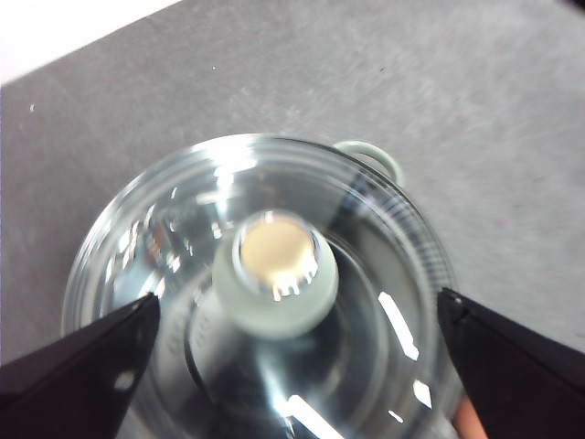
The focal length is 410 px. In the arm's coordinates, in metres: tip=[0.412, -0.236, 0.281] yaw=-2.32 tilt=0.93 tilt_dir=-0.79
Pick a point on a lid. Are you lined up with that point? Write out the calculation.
Lid: at (295, 272)
Spot straight below the gripper: (285, 414)
Offset right in the image ~ 0.002 m
Offset up in the image ~ 0.044 m
Image right, in the arm's axes = (cos(yaw), sin(yaw)) = (cos(-2.32), sin(-2.32)) = (-0.681, -0.732)
Image up, in the arm's axes = (-sin(yaw), cos(yaw)) = (0.732, -0.681)
Move = offset right * image right + offset up * image up = 0.002 * (-0.681, -0.732) + 0.044 * (0.732, -0.681) = (0.031, -0.031) m
New position = tip + move = (0.412, -0.236) + (0.031, -0.031) = (0.443, -0.267) m
Length of the move = sqrt(0.031**2 + (-0.031)**2) = 0.044 m
Lined up (within 0.02 m)? 0.044 >= 0.02, so no
